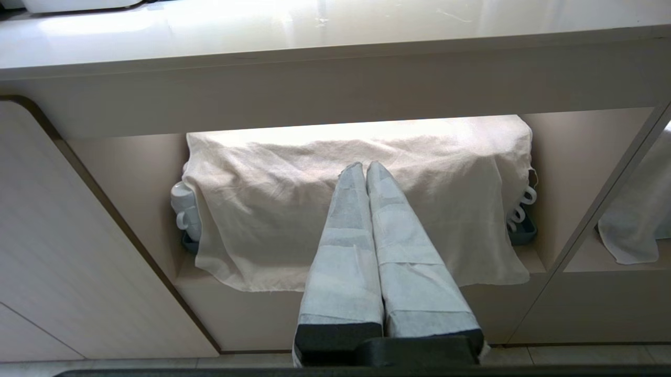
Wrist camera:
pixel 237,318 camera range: 33.8 inches
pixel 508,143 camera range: 26.9 inches
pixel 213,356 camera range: 39.0 inches
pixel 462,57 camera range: 15.4 inches
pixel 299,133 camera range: 29.6 inches
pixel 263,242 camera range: 29.7 inches
